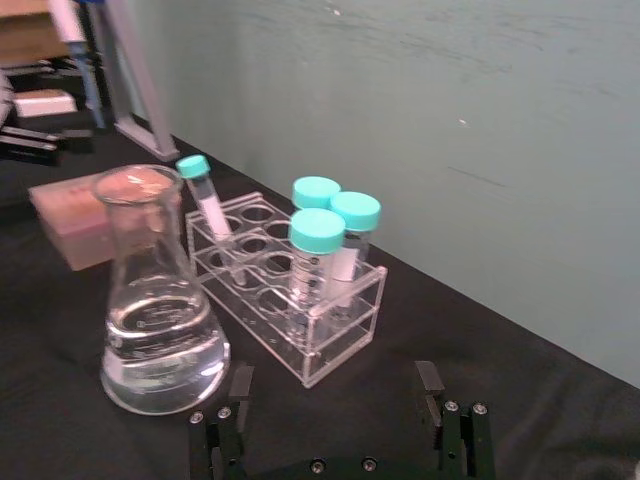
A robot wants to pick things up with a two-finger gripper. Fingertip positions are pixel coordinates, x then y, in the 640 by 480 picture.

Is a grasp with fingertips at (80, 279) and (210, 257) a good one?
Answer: No

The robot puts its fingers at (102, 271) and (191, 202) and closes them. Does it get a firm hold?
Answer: Yes

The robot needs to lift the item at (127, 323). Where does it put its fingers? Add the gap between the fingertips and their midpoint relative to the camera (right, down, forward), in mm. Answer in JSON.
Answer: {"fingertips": [[79, 251], [210, 230]], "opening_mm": 66, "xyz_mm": [-91, 0, 211]}

